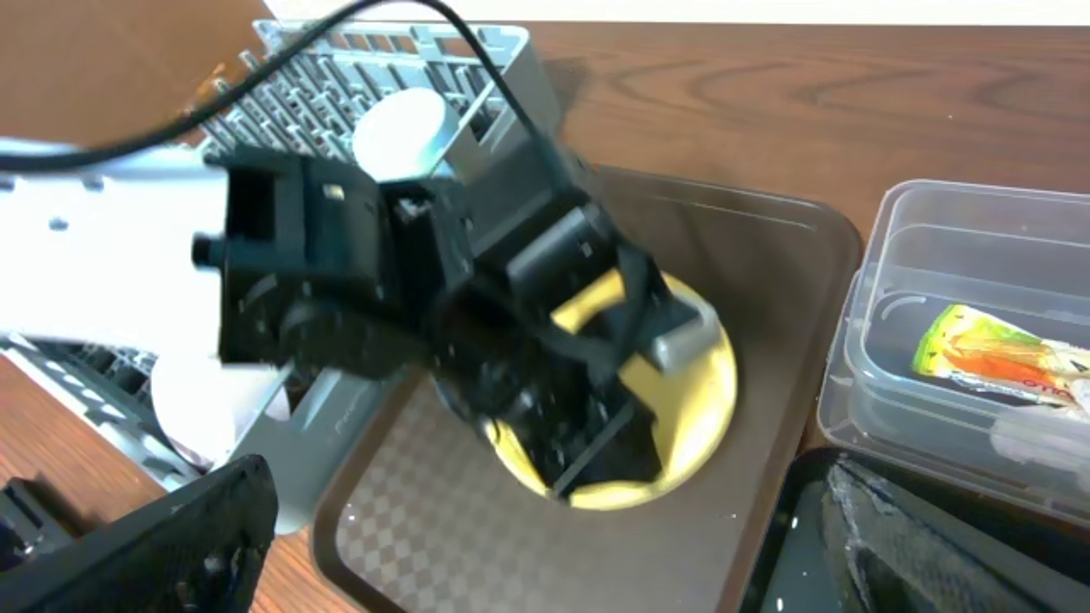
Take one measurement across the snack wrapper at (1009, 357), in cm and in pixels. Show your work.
Actual size: about 3.9 cm
Edges: (999, 392), (1018, 328)
Size in the image = sqrt((1018 - 999)^2 + (392 - 328)^2) = 67 px
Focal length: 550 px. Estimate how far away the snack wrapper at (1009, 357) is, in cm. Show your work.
Distance from the camera = focal length * actual size / size in the image = 550 * 3.9 / 67 = 32.0 cm
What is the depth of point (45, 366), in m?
0.51
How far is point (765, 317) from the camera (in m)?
0.40
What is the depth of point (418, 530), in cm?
39.9
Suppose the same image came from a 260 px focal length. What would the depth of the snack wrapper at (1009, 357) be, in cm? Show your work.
Distance from the camera = focal length * actual size / size in the image = 260 * 3.9 / 67 = 15.1 cm
